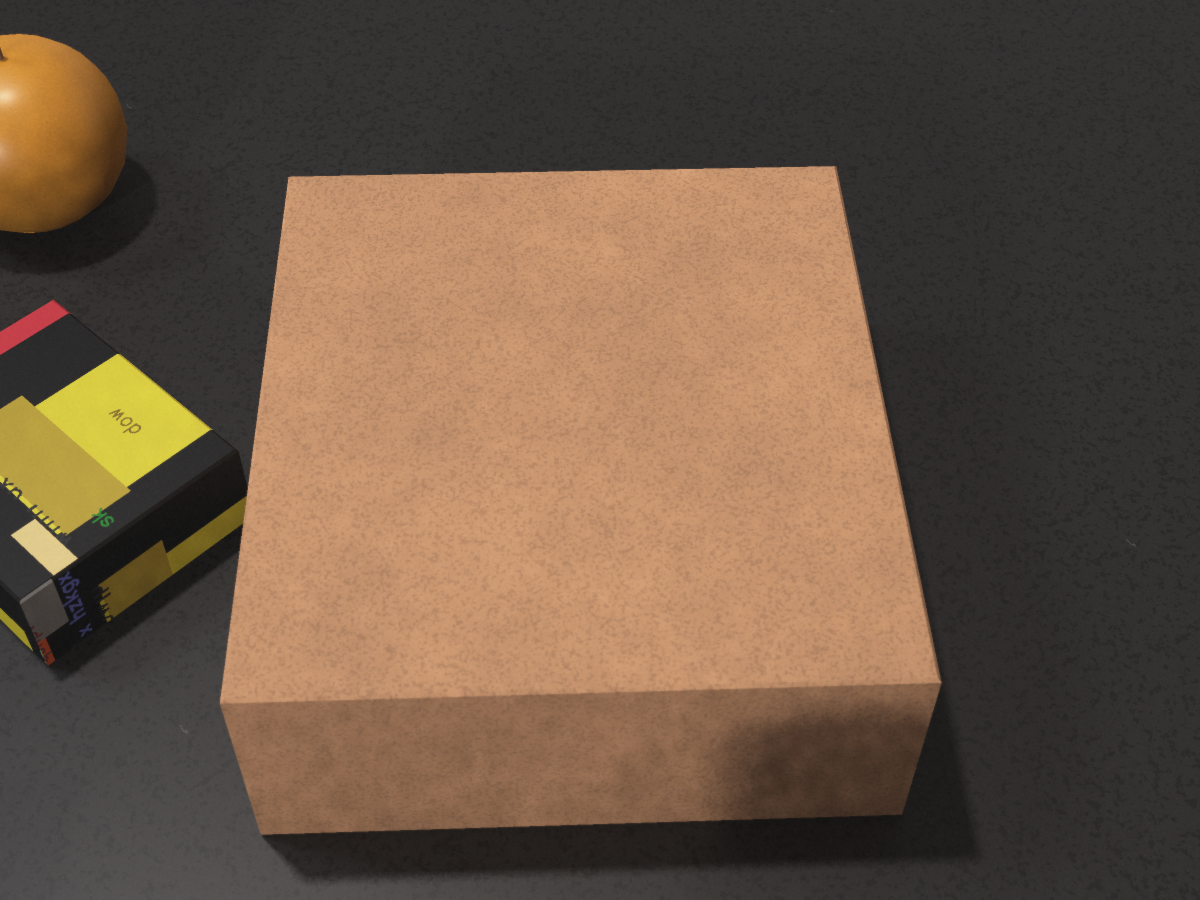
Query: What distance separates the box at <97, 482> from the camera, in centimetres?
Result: 43 cm
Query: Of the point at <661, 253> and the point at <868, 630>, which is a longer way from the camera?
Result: the point at <661, 253>
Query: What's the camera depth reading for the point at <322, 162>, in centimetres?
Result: 56 cm
